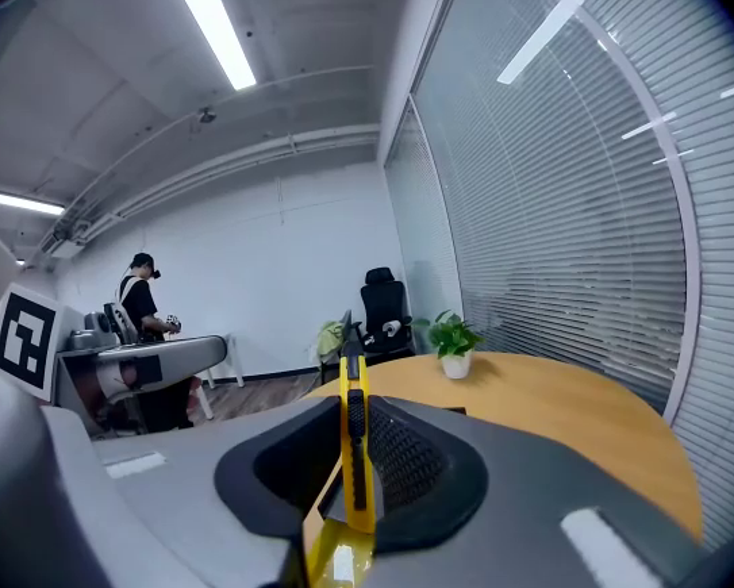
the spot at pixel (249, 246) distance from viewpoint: 2.32 m.
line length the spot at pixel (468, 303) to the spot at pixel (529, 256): 0.53 m.
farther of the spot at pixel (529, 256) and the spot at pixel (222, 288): The spot at pixel (222, 288).
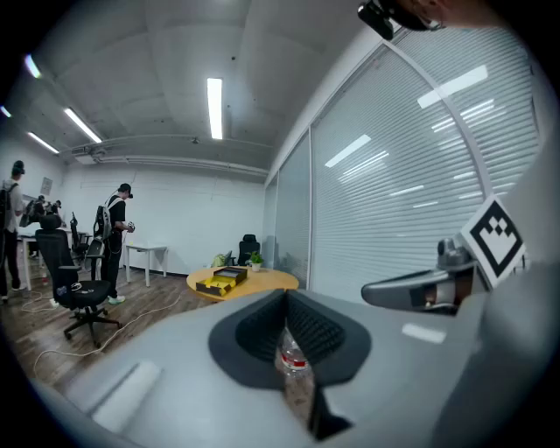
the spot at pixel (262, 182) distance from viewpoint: 3.54 m.
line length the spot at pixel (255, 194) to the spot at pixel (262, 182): 0.41 m.
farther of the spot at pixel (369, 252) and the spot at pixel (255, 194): The spot at pixel (255, 194).
